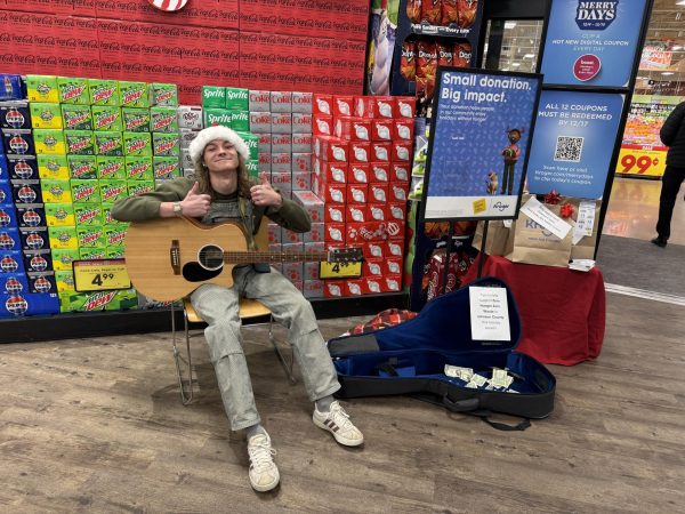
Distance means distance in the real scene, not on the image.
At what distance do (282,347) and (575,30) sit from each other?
266 cm

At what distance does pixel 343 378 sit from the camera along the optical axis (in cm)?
251

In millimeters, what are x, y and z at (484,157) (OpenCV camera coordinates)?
(734, -516, 2531)

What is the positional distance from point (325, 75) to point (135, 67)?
1552mm

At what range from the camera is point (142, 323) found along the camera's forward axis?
125 inches

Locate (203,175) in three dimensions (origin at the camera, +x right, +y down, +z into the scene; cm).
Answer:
(-69, -40, 243)

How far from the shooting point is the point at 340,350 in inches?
107

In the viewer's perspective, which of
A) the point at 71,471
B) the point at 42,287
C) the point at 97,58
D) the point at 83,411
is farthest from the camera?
the point at 97,58

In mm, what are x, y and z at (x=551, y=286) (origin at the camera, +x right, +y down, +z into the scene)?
(1272, 177, 2979)

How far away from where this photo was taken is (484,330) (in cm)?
262

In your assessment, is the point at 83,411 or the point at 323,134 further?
the point at 323,134

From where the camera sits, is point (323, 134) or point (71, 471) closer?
point (71, 471)

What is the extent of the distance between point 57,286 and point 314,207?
5.41 feet

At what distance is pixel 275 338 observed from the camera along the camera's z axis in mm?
3242

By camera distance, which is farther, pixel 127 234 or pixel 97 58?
pixel 97 58

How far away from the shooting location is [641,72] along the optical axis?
12312 millimetres

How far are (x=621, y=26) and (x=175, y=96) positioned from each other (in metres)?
2.68

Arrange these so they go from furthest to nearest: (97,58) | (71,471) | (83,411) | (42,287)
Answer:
(97,58) > (42,287) > (83,411) > (71,471)

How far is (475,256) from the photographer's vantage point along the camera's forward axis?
11.5 feet

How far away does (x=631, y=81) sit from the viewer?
9.70 feet

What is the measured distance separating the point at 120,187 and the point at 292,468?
189cm

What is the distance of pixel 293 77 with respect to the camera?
425 centimetres

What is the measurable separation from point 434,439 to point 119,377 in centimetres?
171
